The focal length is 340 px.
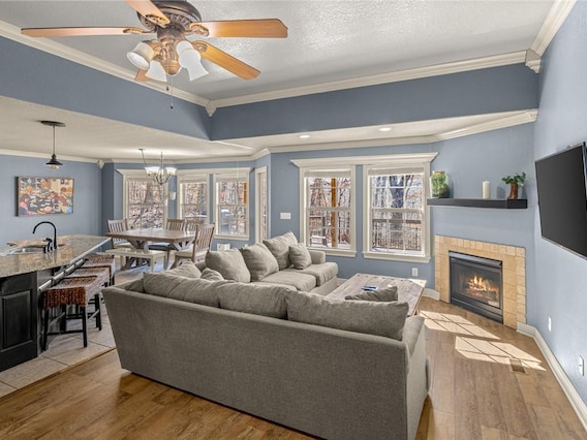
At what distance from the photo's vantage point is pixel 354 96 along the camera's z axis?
13.9 ft

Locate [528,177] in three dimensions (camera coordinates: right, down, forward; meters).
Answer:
(2.56, -0.47, 3.60)

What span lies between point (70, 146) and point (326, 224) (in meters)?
4.59

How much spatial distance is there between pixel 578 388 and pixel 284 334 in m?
2.12

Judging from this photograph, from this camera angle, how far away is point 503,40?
310 centimetres

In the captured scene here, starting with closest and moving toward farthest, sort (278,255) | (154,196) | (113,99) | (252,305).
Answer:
(252,305), (113,99), (278,255), (154,196)

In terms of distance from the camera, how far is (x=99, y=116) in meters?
3.67

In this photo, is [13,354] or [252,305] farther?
[13,354]

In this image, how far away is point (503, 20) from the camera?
2735 millimetres

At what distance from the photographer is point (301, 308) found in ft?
6.89

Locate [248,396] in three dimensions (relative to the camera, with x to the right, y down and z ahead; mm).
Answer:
(-296, 1170, 2249)

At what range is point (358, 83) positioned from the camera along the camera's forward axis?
4.15 metres

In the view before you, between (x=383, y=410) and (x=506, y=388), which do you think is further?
(x=506, y=388)

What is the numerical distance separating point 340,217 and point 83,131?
13.0 ft

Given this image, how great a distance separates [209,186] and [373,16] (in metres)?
5.88

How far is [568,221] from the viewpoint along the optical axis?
217 centimetres

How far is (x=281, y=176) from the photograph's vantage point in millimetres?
6079

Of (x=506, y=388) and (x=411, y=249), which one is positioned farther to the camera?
(x=411, y=249)

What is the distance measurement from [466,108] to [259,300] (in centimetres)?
310

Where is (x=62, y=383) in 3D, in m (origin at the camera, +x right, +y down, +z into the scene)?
(-1.82, 1.29, 2.72)

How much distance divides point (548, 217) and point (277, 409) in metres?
2.49

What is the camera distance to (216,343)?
2299 millimetres

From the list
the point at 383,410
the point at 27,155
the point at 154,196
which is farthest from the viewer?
the point at 154,196
